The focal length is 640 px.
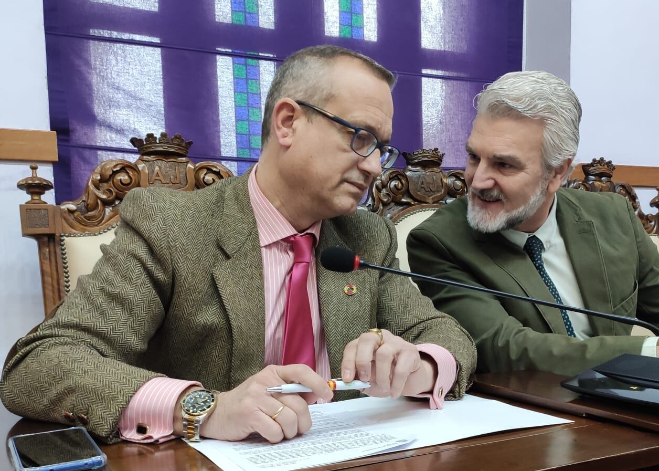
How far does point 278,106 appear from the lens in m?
1.24

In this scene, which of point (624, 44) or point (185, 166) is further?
point (624, 44)

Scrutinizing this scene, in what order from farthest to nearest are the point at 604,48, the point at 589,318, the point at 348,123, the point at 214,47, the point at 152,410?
the point at 604,48
the point at 214,47
the point at 589,318
the point at 348,123
the point at 152,410

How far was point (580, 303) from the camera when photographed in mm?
1487

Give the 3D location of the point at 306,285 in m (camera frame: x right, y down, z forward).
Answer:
(-0.04, 0.09, 1.17)

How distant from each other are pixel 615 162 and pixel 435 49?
1066 millimetres

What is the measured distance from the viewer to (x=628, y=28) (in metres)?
3.10

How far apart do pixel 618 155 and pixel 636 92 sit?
0.32 m

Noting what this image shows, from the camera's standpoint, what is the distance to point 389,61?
2.78 meters

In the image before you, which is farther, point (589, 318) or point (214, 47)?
point (214, 47)

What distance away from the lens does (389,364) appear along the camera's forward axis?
835 millimetres

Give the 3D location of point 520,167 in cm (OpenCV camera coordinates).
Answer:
(44, -16, 150)

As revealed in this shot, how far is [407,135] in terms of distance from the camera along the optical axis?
2.80 meters

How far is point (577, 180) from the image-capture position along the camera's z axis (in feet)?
7.22

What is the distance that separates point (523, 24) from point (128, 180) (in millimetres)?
2246

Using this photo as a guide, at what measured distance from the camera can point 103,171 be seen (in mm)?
1594

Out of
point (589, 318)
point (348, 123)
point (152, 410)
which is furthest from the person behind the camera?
point (589, 318)

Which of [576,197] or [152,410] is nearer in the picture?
[152,410]

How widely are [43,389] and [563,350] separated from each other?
87 cm

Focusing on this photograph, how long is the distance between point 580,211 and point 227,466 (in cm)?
125

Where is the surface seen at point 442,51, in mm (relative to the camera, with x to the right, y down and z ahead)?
(503, -819, 2887)

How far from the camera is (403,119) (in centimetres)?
279

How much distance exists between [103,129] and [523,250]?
1497mm
